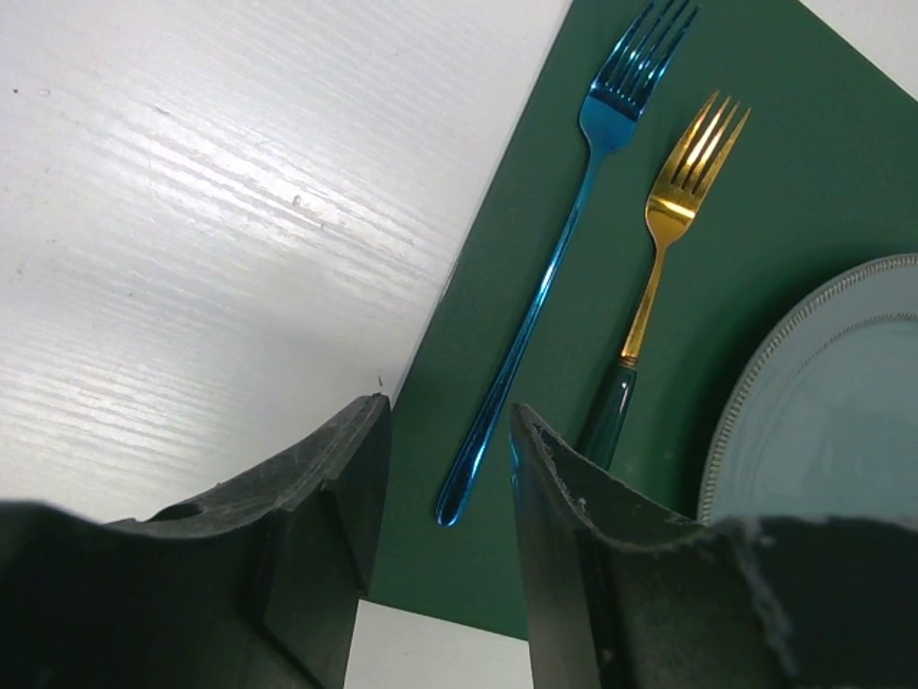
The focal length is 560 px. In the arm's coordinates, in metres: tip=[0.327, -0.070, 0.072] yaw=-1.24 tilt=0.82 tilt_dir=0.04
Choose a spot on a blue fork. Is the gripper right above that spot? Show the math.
Blue fork: pixel (636, 65)
Where the gripper would land: (405, 375)
Offset right in the image ~ 0.088 m
Offset up in the image ~ 0.117 m
Image right, in the arm's axes = (cos(yaw), sin(yaw)) = (cos(-1.24), sin(-1.24)) = (0.325, -0.946)
Image up, in the arm's axes = (-sin(yaw), cos(yaw)) = (0.946, 0.325)
Move = offset right * image right + offset up * image up = 0.088 * (0.325, -0.946) + 0.117 * (0.946, 0.325) = (0.139, -0.045) m
Goal = tip + move = (0.327, -0.070) + (0.139, -0.045) = (0.466, -0.115) m
Distance to move = sqrt(0.139**2 + (-0.045)**2) = 0.146 m
Lined up (within 0.02 m)? 0.146 >= 0.02, so no
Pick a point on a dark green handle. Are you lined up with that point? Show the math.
Dark green handle: pixel (607, 419)
Where the gripper would land: (405, 375)
Offset right in the image ~ 0.082 m
Offset up in the image ~ -0.021 m
Image right, in the arm's axes = (cos(yaw), sin(yaw)) = (cos(-1.24), sin(-1.24)) = (0.325, -0.946)
Image up, in the arm's axes = (-sin(yaw), cos(yaw)) = (0.946, 0.325)
Move = offset right * image right + offset up * image up = 0.082 * (0.325, -0.946) + (-0.021) * (0.946, 0.325) = (0.007, -0.084) m
Goal = tip + move = (0.327, -0.070) + (0.007, -0.084) = (0.334, -0.154) m
Distance to move = sqrt(0.007**2 + (-0.084)**2) = 0.084 m
Lined up (within 0.02 m)? 0.084 >= 0.02, so no
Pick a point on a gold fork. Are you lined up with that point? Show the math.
Gold fork: pixel (683, 183)
Where the gripper would land: (405, 375)
Offset right in the image ~ 0.114 m
Offset up in the image ~ 0.075 m
Image right, in the arm's axes = (cos(yaw), sin(yaw)) = (cos(-1.24), sin(-1.24)) = (0.325, -0.946)
Image up, in the arm's axes = (-sin(yaw), cos(yaw)) = (0.946, 0.325)
Move = offset right * image right + offset up * image up = 0.114 * (0.325, -0.946) + 0.075 * (0.946, 0.325) = (0.108, -0.083) m
Goal = tip + move = (0.327, -0.070) + (0.108, -0.083) = (0.435, -0.153) m
Distance to move = sqrt(0.108**2 + (-0.083)**2) = 0.136 m
Lined up (within 0.02 m)? 0.136 >= 0.02, so no
